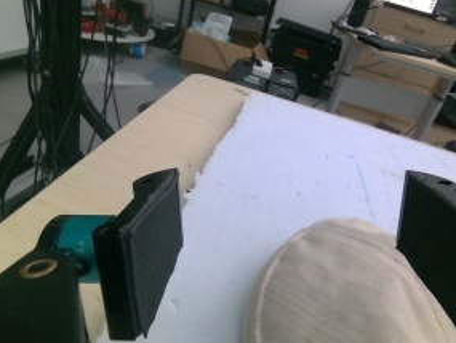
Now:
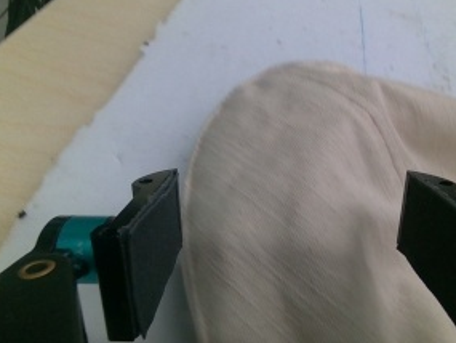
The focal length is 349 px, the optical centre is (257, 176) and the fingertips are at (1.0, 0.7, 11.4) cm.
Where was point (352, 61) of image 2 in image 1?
[362, 213]
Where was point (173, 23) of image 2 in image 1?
[209, 173]
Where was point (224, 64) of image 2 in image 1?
[257, 213]
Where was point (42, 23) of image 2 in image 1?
[89, 165]
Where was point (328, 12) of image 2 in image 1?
[334, 168]
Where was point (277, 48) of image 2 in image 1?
[298, 200]
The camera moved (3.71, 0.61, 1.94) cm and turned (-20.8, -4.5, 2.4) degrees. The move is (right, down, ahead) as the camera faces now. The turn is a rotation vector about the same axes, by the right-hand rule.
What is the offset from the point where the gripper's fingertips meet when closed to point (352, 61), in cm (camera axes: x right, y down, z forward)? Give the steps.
In image 1: (362, 213)
Lens distortion: small
Corrected for the turn = (362, 213) rotated by (20.8, 4.5, -2.4) degrees = (396, 78)
Parallax in x = 396 - 352 = 44 px
Pixels from centre = 396 - 257 = 139 px
Depth = (focal length × move right - pixels from centre × move ahead) / parallax = (349 × 3.71 - 139 × 1.94) / 44 = (1294.79 - 269.66) / 44 = 1025.13 / 44 = 23.3 cm
Right of the camera = (x - centre x) × depth / focal length = (352 - 257) × 23.3 / 349 = 6.3 cm
Down from the camera = (y - centre y) × depth / focal length = (61 - 176) × 23.3 / 349 = -7.7 cm
From the fingertips = (right, down, depth) - fingertips = (6.3, -7.7, 23.3) - (1.0, 0.7, 11.4) = (5.3, -8.4, 11.9) cm
Between the fingers? no
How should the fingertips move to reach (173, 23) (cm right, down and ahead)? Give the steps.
In image 1: (209, 173)
Lens distortion: small
Corrected for the turn = (209, 173) rotated by (20.8, 4.5, -2.4) degrees = (232, 42)
Parallax in x = 232 - 173 = 59 px
Pixels from centre = 232 - 257 = -25 px
Depth = (focal length × move right - pixels from centre × move ahead) / parallax = (349 × 3.71 - (-25) × 1.94) / 59 = (1294.79 - (-48.5)) / 59 = 1343.29 / 59 = 22.8 cm
Right of the camera = (x - centre x) × depth / focal length = (173 - 257) × 22.8 / 349 = -5.5 cm
Down from the camera = (y - centre y) × depth / focal length = (23 - 176) × 22.8 / 349 = -10.0 cm
From the fingertips = (right, down, depth) - fingertips = (-5.5, -10.0, 22.8) - (1.0, 0.7, 11.4) = (-6.5, -10.7, 11.4) cm
Between the fingers? no
